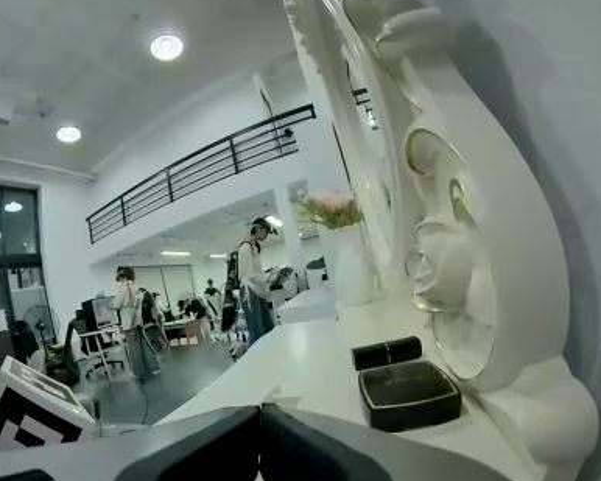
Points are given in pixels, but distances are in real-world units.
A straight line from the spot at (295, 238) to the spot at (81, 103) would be 5.01 m long.
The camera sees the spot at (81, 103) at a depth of 3.29 m.
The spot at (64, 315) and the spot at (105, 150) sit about 3.99 m from each other.
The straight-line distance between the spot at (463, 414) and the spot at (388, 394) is 0.05 m.
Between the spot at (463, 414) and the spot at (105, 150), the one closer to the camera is the spot at (463, 414).
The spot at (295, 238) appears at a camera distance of 3.68 m.
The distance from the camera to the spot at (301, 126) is 1.57 m.
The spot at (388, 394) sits 0.14 m from the camera.
